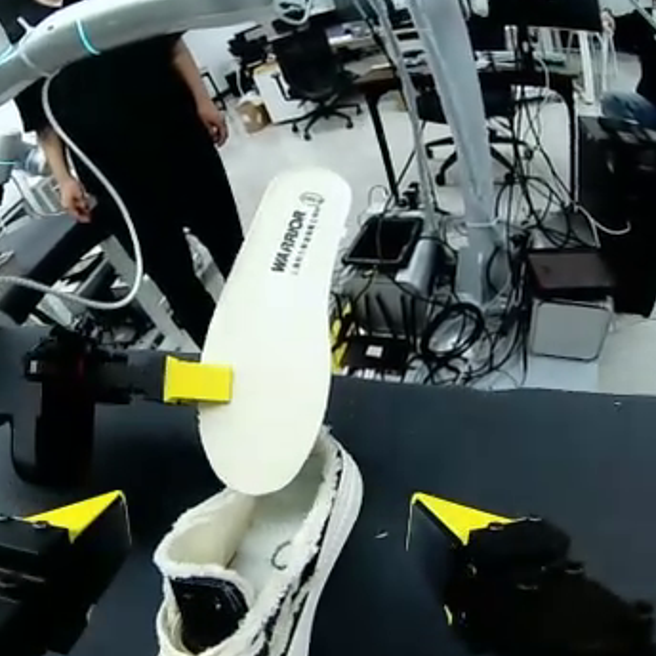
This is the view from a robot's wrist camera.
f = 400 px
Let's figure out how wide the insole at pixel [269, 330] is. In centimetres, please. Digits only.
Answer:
7.4
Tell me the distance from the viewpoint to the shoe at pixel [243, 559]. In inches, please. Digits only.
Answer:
10.9
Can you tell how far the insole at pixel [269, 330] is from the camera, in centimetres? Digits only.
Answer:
24.4
